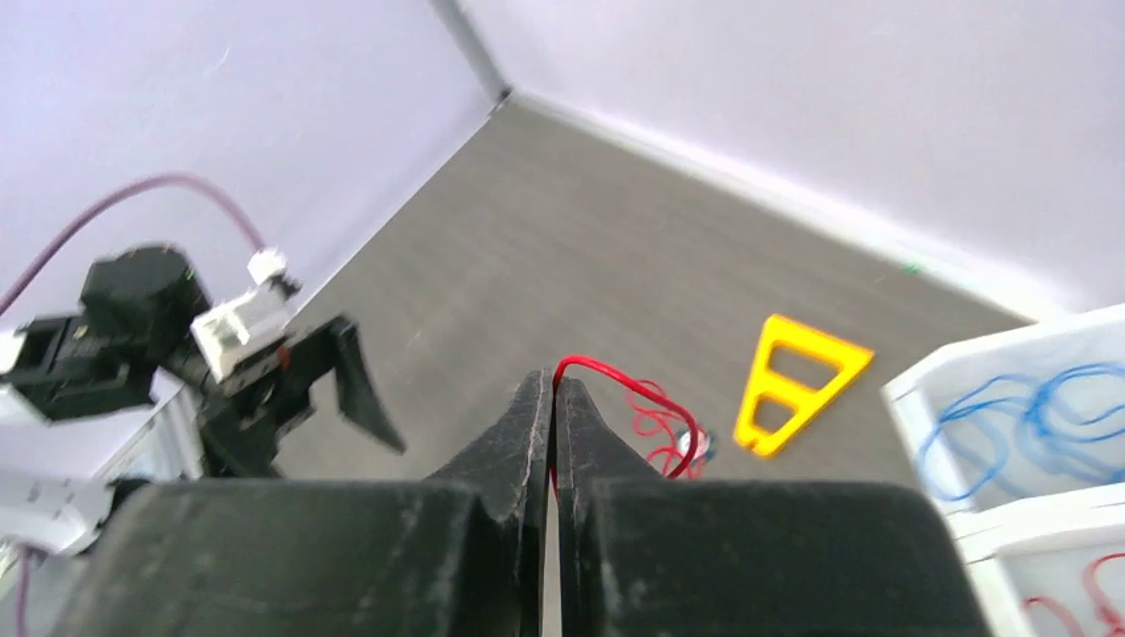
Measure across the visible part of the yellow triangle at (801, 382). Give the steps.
True size ≈ 11.9 cm
Edges: (774, 454), (821, 332)
Size in the image = √((821 - 774)² + (454 - 332)²) = 131 px
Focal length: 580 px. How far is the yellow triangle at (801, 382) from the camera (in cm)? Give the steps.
Distance from the camera = focal length · true size / size in the image = 580 · 11.9 / 131 = 52.7 cm
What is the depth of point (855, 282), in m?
0.547
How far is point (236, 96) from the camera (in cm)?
77.5
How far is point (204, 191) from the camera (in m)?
0.806
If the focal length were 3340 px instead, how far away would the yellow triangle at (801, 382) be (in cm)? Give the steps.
Distance from the camera = focal length · true size / size in the image = 3340 · 11.9 / 131 = 303.4 cm
